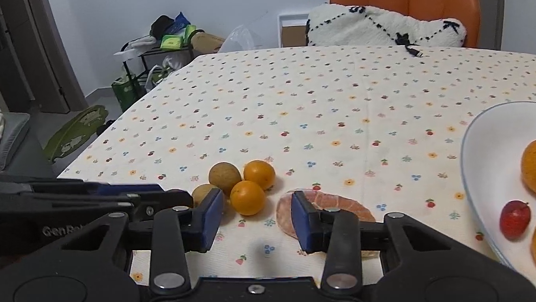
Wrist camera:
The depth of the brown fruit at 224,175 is 223 millimeters.
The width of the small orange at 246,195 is 24 millimeters.
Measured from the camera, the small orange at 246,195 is 203 millimeters away.
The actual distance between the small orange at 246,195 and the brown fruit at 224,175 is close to 29 millimeters.
